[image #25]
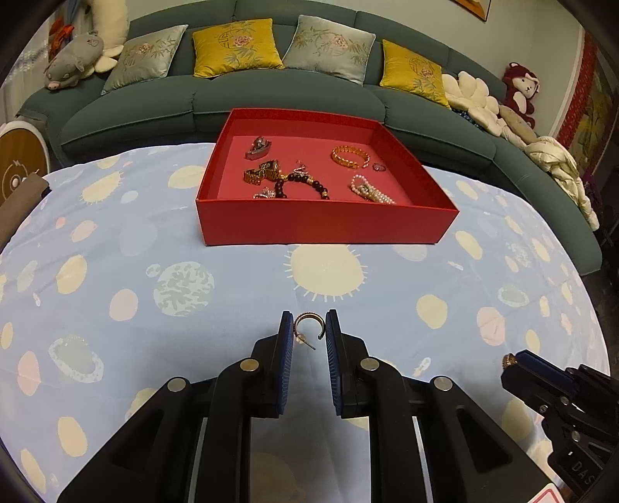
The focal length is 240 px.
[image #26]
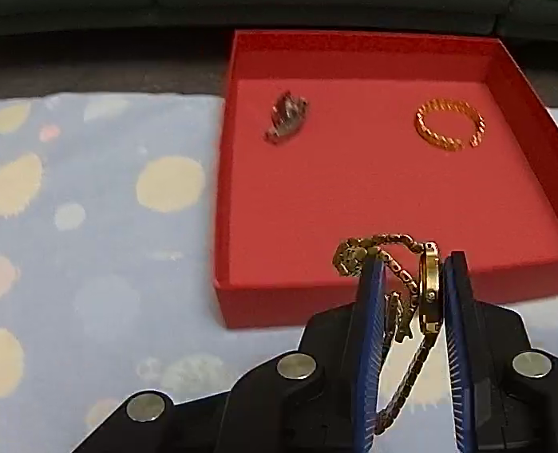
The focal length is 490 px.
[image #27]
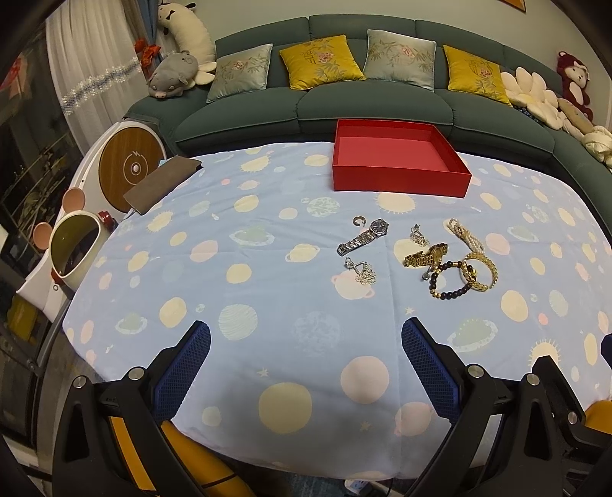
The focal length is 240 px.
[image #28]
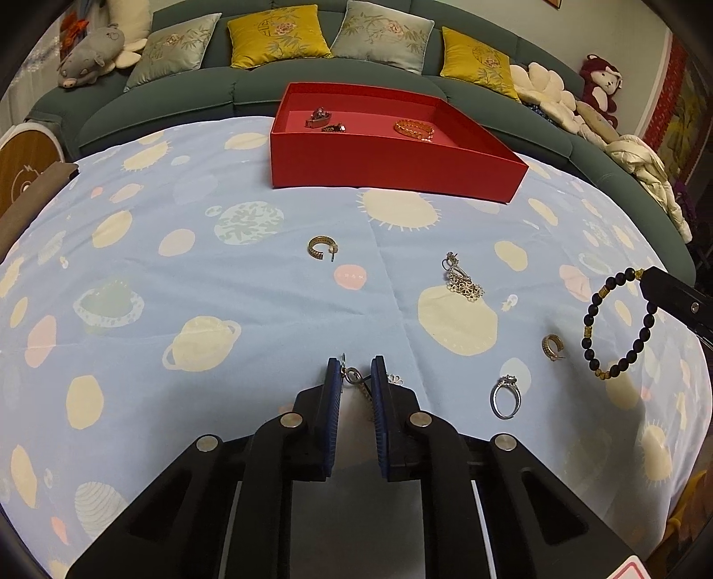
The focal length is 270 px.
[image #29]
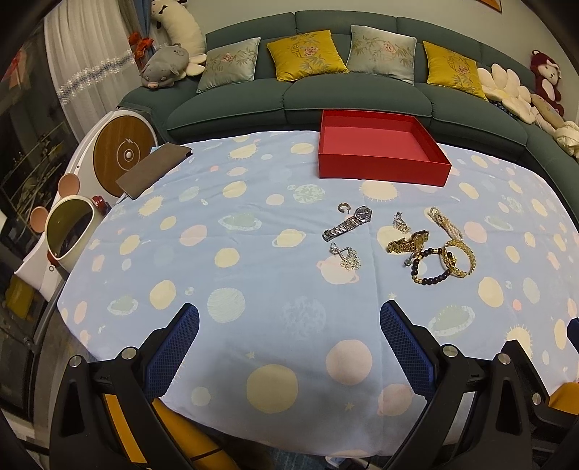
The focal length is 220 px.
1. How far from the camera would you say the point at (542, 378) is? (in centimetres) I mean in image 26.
Estimated at 6.6 centimetres.
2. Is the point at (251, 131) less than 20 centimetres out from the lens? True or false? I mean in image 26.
False.
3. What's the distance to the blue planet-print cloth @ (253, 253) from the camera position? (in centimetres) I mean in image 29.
It's roughly 29.7 centimetres from the lens.
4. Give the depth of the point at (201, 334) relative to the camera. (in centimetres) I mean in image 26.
Around 28.1 centimetres.
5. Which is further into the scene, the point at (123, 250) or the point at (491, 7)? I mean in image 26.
I'd go with the point at (491, 7).
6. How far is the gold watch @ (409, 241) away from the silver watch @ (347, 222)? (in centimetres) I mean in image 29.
Just about 9.2 centimetres.
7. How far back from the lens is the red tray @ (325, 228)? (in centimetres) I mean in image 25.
20.0 centimetres or so.
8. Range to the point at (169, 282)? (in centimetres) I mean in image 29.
Looks like 28.1 centimetres.
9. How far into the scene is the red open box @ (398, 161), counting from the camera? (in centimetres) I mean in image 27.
That's 43.5 centimetres.
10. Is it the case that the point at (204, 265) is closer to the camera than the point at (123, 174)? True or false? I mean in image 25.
True.
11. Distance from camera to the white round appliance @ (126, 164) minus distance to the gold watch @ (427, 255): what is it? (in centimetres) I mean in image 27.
Just about 54.9 centimetres.
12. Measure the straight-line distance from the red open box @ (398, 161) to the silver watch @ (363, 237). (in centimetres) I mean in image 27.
My estimate is 23.6 centimetres.
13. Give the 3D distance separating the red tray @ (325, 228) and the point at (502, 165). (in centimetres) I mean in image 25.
approx 122.7 centimetres
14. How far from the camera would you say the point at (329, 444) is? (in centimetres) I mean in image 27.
16.4 centimetres, roughly.
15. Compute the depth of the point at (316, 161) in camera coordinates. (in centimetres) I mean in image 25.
31.2 centimetres.
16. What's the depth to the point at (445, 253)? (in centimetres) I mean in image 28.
It's roughly 18.9 centimetres from the lens.
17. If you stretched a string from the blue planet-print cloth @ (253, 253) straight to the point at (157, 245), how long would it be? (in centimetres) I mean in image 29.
It's about 17.7 centimetres.
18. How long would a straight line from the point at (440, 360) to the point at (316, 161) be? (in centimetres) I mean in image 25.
~28.1 centimetres
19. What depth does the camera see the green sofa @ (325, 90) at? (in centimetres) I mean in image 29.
Roughly 85.5 centimetres from the viewpoint.
